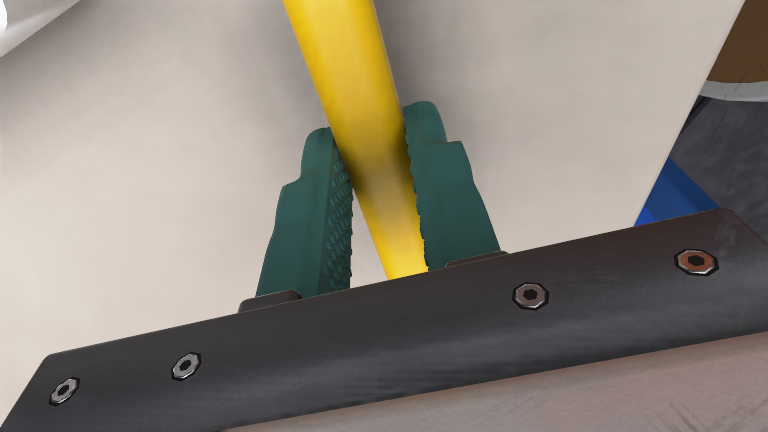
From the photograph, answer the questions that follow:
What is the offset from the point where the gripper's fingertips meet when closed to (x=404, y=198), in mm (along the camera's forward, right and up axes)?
(-6, 9, -20)

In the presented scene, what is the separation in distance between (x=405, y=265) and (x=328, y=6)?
0.296 ft

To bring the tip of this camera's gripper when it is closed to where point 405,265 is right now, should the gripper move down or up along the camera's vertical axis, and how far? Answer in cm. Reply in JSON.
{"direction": "down", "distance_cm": 4.3}

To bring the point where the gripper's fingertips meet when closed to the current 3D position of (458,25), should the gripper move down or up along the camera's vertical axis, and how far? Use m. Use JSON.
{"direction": "up", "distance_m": 0.040}

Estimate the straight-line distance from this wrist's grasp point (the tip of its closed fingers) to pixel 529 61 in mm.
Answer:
65

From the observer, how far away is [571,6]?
15.1 centimetres

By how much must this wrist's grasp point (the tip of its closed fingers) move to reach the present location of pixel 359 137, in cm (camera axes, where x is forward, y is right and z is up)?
(-2.1, -0.5, -0.3)

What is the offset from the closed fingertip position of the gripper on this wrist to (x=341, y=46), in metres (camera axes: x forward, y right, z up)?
(-0.038, -0.008, 0.018)

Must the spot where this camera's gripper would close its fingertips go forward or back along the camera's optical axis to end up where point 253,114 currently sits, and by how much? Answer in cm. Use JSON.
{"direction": "forward", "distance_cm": 2.0}

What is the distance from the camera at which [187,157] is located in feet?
0.596

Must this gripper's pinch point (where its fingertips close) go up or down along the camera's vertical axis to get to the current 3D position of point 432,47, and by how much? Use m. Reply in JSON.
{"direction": "up", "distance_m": 0.034}

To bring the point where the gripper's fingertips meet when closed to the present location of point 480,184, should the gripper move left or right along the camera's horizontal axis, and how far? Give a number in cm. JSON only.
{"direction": "right", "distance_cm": 4.5}

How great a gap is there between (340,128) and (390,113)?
1.5cm

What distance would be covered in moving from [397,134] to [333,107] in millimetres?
21

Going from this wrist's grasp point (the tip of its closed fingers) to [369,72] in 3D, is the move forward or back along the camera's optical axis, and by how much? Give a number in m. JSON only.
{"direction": "back", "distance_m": 0.033}

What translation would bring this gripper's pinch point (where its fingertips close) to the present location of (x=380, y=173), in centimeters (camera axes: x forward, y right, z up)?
(-1.3, 0.1, -1.2)

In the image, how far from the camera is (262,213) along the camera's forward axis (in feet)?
0.659

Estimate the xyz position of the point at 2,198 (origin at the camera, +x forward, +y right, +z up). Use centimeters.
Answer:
(19.0, -16.2, 0.7)

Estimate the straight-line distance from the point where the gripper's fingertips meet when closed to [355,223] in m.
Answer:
0.064

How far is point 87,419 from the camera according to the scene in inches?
2.50
